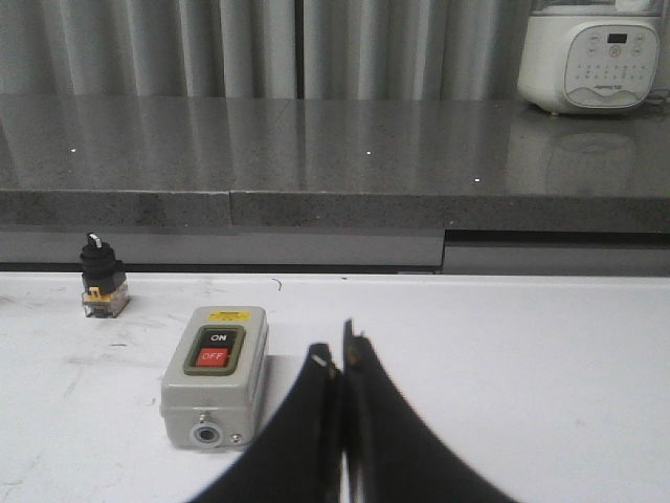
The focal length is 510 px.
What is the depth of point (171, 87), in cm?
111.4
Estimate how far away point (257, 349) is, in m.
0.357
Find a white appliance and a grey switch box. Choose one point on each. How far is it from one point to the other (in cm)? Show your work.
White appliance: at (592, 58), depth ≈ 81.9 cm
Grey switch box: at (215, 377), depth ≈ 32.3 cm
Difference across the image ≈ 60.8 cm
Depth difference = 81.9 - 32.3 = 49.6 cm
Straight-line distance = sqrt(difference across the image^2 + depth difference^2) = sqrt(60.8^2 + 49.6^2) = 78.5 cm
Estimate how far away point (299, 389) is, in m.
0.090
